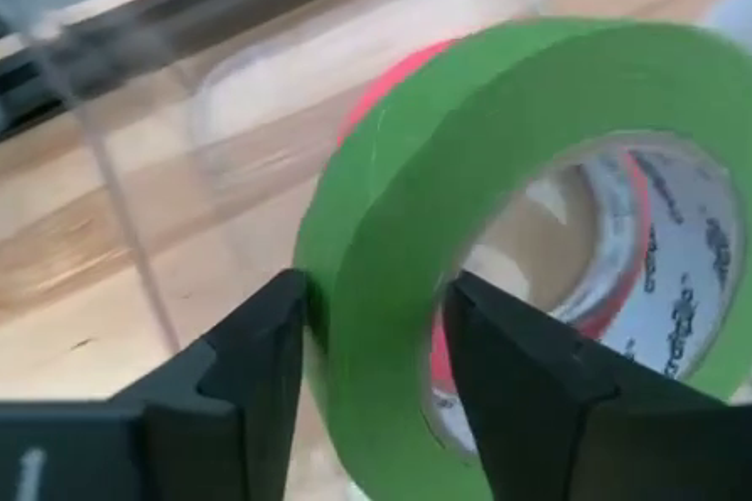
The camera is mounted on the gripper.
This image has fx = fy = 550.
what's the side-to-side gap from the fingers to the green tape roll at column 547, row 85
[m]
0.026 m to the right

